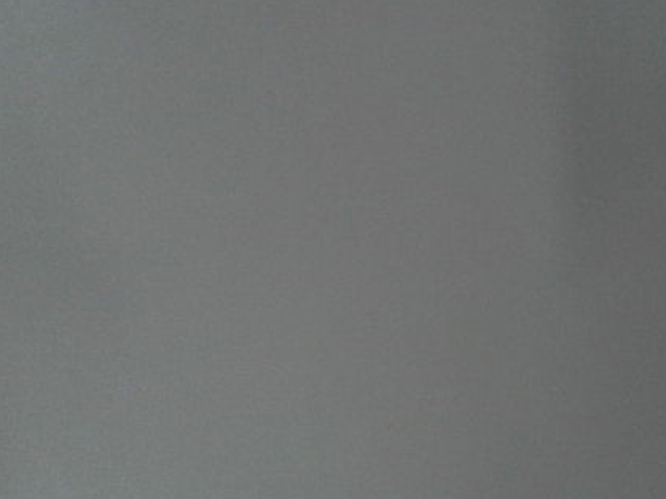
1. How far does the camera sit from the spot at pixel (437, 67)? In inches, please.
around 12.6 inches
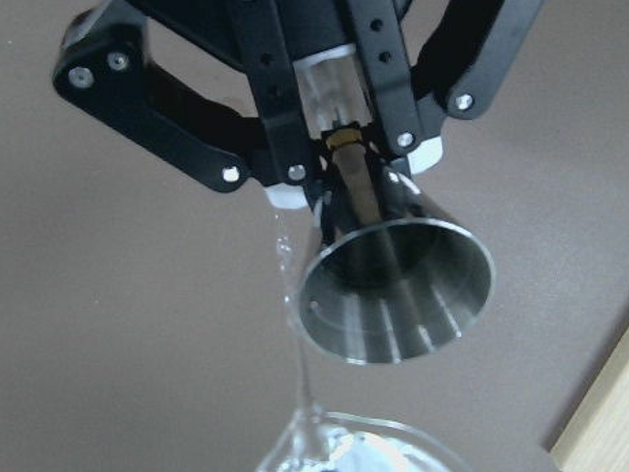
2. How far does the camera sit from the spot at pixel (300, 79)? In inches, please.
around 7.4 inches
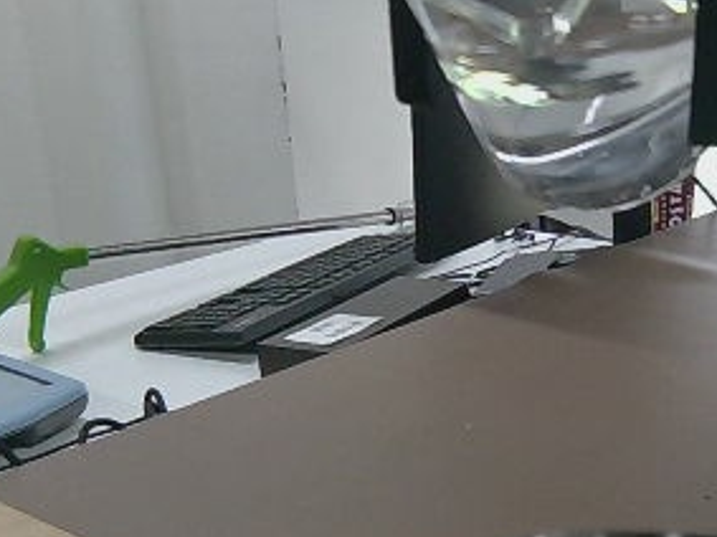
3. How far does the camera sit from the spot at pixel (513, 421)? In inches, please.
around 27.5 inches
